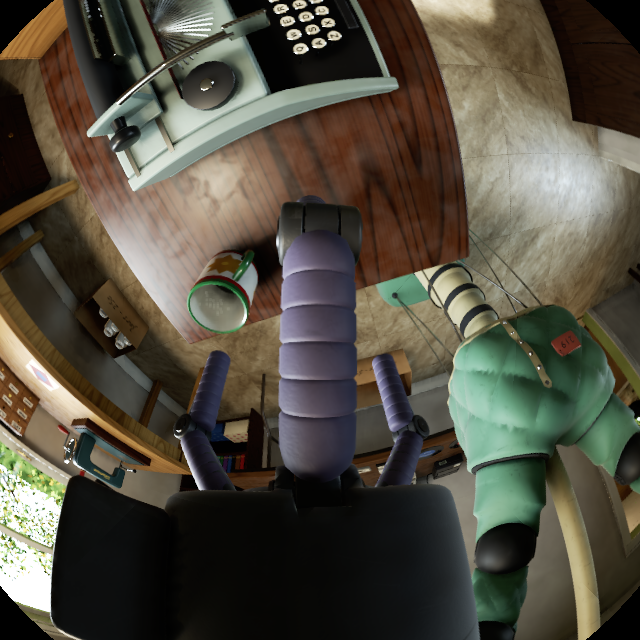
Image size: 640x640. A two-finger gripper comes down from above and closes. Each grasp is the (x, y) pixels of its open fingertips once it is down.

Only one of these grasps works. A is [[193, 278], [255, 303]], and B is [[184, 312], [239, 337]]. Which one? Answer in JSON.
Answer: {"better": "A", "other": "misses"}

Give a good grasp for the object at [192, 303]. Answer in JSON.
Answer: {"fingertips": [[196, 273], [254, 308]]}

